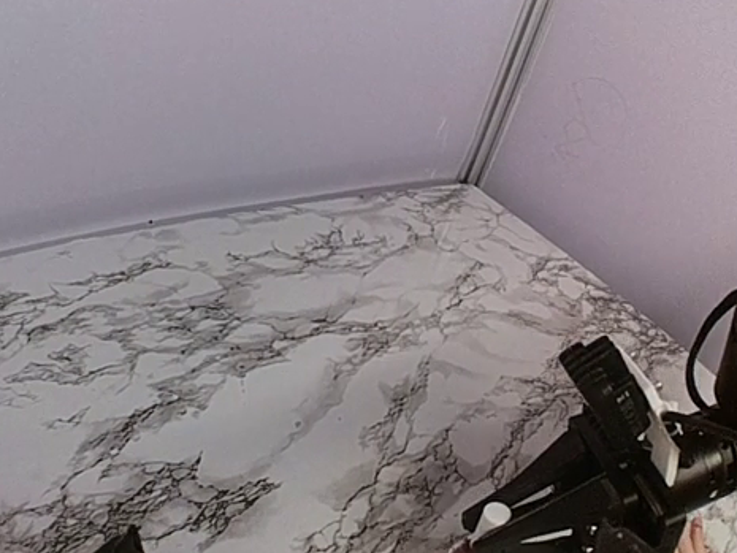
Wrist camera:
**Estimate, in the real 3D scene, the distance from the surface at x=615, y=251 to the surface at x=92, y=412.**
Best guess: 706mm.

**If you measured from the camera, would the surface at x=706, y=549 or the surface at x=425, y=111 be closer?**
The surface at x=706, y=549, by the look of it.

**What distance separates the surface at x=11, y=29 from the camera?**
Roughly 356mm from the viewpoint.

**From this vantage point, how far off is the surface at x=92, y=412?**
Close to 339mm.

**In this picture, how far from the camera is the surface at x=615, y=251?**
Its depth is about 741mm.

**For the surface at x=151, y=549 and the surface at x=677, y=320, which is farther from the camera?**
The surface at x=677, y=320, it's more distant.

